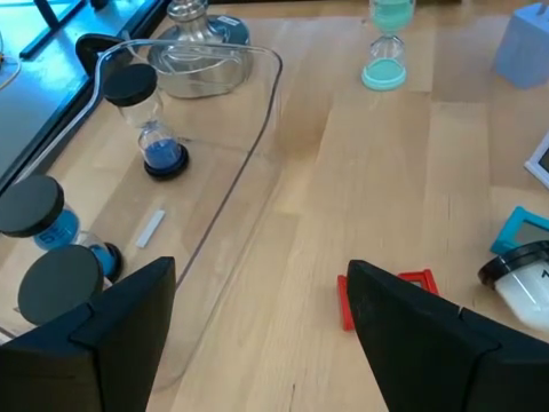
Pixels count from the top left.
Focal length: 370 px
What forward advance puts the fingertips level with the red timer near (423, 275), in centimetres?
12.4 cm ahead.

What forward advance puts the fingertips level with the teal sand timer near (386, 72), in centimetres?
30.7 cm ahead.

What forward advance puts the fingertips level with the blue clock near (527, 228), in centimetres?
13.9 cm ahead.

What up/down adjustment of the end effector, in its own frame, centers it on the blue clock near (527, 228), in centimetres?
Move 4.4 cm down.

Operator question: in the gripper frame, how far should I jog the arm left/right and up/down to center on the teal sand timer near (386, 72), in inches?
Shift 6.0 in right and 2.3 in up.

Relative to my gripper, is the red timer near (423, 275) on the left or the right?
For the red timer near (423, 275), it's right.

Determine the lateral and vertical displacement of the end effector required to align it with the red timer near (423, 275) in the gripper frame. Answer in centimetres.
The gripper should go 12.5 cm right and 7.2 cm down.

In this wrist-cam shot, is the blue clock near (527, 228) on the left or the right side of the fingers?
I'd say right.

